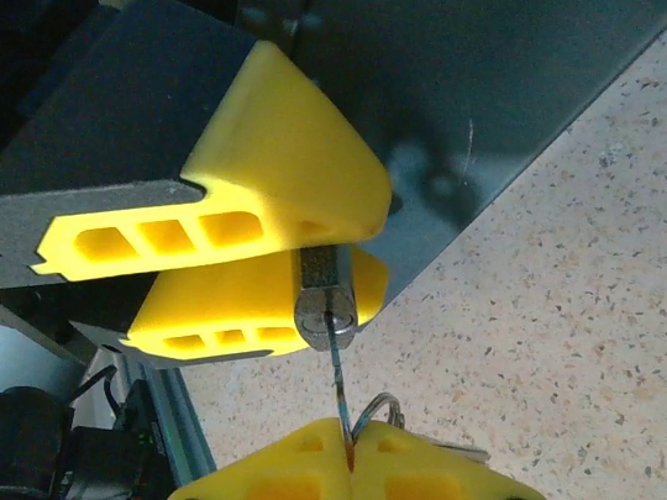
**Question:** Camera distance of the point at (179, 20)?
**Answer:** 95mm

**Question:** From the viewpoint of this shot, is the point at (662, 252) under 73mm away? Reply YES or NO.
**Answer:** NO

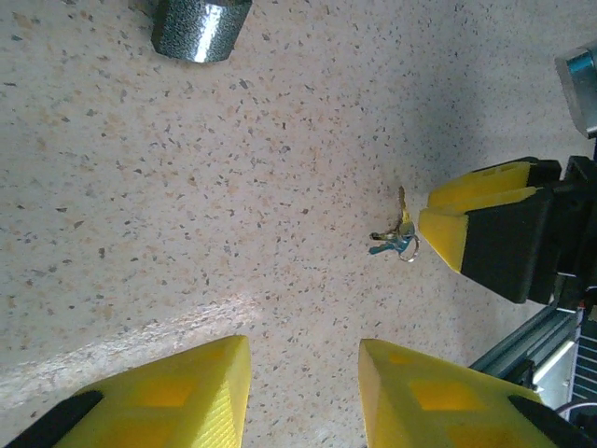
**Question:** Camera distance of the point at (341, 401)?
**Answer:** 248mm

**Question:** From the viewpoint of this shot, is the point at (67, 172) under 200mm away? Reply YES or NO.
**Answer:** YES

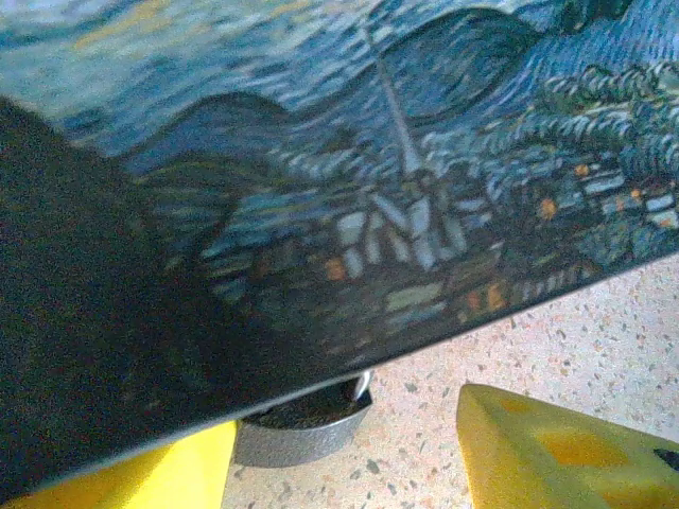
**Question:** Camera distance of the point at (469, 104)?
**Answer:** 61mm

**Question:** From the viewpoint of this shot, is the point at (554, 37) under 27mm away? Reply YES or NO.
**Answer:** NO

